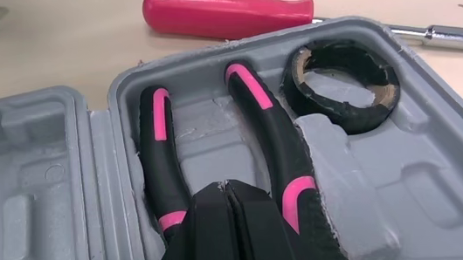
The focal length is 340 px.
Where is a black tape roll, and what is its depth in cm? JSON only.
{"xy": [348, 56], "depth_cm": 14.7}
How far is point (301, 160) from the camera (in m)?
0.112
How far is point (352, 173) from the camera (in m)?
0.116
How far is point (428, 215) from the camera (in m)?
0.109
